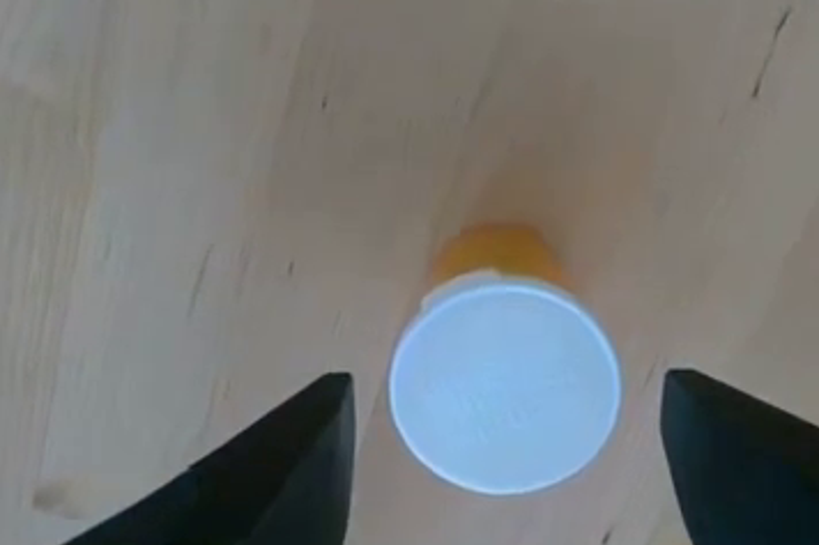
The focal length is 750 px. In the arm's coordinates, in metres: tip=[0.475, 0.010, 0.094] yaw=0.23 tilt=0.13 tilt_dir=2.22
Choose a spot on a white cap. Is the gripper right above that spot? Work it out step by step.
White cap: pixel (507, 373)
Going straight down, the gripper lands at: (491, 342)
Offset right in the image ~ 0.003 m
Offset up in the image ~ -0.006 m
Image right, in the arm's axes = (cos(yaw), sin(yaw)) = (cos(0.23), sin(0.23)) = (0.974, 0.228)
Image up, in the arm's axes = (-sin(yaw), cos(yaw)) = (-0.228, 0.974)
Move = offset right * image right + offset up * image up = 0.003 * (0.974, 0.228) + (-0.006) * (-0.228, 0.974) = (0.004, -0.005) m
Goal = tip + move = (0.475, 0.010) + (0.004, -0.005) = (0.479, 0.005) m
Distance to move = sqrt(0.004**2 + (-0.005)**2) = 0.006 m
Lined up (within 0.02 m)? 0.006 < 0.02, so yes
